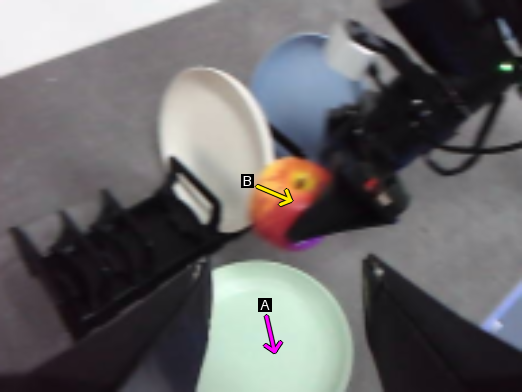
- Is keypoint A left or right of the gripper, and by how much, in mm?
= left: 13
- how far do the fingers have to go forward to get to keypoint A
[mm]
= 327
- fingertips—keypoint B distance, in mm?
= 265
